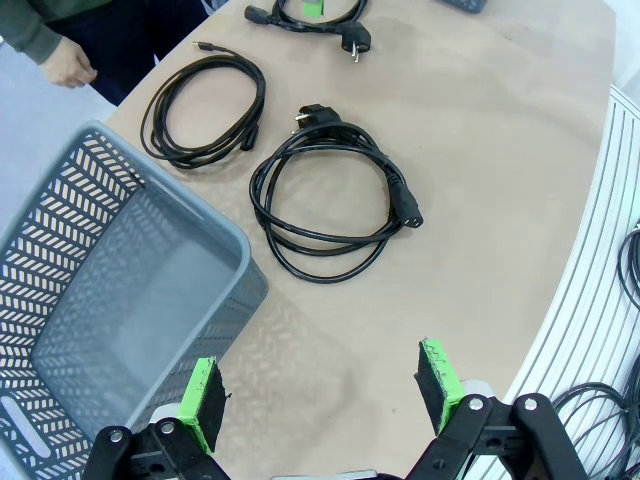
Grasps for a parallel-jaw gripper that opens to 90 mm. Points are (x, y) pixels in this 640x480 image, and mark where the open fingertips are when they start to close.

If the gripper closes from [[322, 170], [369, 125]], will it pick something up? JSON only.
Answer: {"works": true}

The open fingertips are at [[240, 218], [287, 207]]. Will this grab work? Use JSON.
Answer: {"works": false, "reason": "blocked"}

